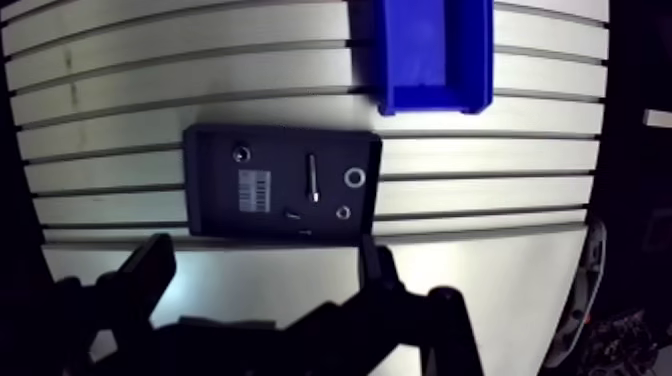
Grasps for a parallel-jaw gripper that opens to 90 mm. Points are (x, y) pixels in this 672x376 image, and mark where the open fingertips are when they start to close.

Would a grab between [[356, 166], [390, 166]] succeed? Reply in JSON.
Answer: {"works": true}

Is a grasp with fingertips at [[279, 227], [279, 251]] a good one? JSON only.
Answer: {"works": true}

